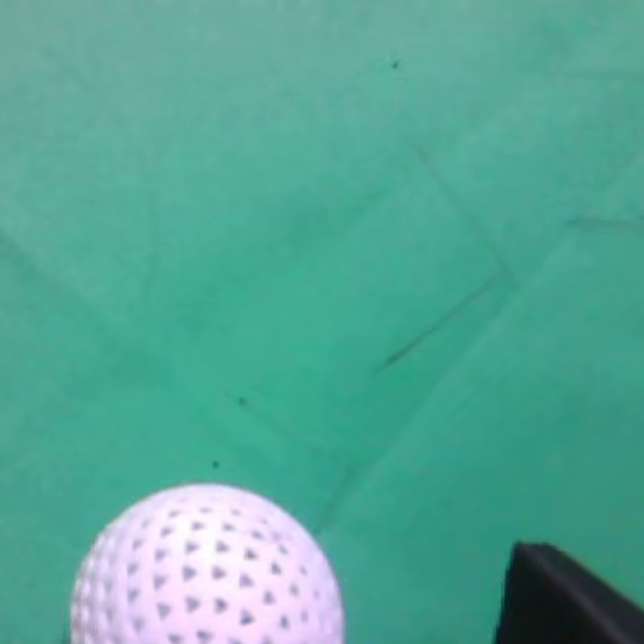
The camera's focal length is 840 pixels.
Tell me the distance between the camera and the ball. (in meters) No need to be exact. Looks like 0.11 m.
